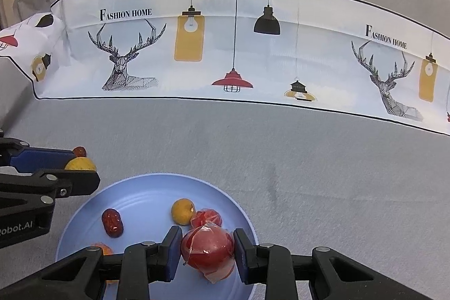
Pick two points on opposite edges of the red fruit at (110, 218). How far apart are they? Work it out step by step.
Actual size ~ 3.3 cm
Endpoints: (107, 208), (117, 237)
Apparent size = sqrt((117 - 107)**2 + (237 - 208)**2) = 31 px
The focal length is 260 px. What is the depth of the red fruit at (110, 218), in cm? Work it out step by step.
Distance = focal length * actual size / apparent size = 260 * 3.3 / 31 = 27.7 cm
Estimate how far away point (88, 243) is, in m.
0.248
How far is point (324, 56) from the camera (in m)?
0.485
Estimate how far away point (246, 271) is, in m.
0.097
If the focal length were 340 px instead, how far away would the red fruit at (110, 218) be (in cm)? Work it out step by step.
Distance = focal length * actual size / apparent size = 340 * 3.3 / 31 = 36.2 cm
